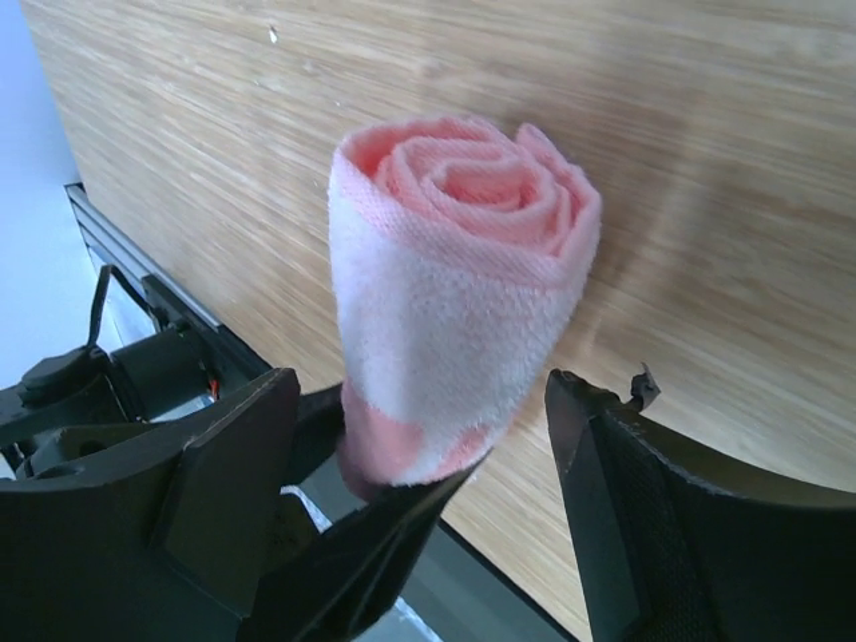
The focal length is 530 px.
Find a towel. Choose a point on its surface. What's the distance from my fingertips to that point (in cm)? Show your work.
Where the fingertips would meet: pixel (420, 383), depth ≈ 14.9 cm
Towel: pixel (464, 228), depth ≈ 11.0 cm
Forward = object depth - fingertip depth = 11.0 - 14.9 = -3.9 cm
Right of the fingertips ≈ 1.0 cm
Down from the fingertips ≈ -3.7 cm
Straight-line distance = √(forward² + right² + down²) = √((-3.9)² + 1.0² + (-3.7)²) = 5.5 cm
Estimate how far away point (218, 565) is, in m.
0.10
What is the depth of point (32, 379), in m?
0.34
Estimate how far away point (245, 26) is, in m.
0.23
